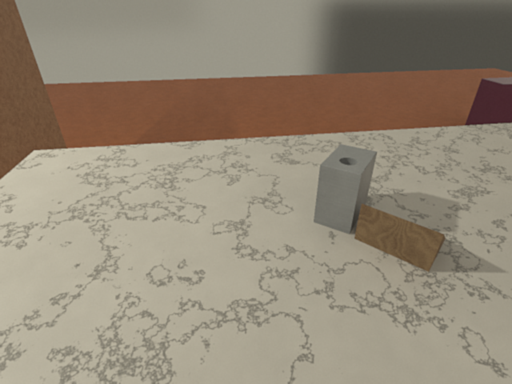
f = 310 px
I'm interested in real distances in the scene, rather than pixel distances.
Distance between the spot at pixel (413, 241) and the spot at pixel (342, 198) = 3.2 in
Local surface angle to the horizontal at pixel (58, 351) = 0°
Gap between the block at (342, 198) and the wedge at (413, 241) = 0.3 in
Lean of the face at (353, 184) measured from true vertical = 0°
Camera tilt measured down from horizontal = 32°
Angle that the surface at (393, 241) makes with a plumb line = 0°
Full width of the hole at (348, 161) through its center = 0.8 in
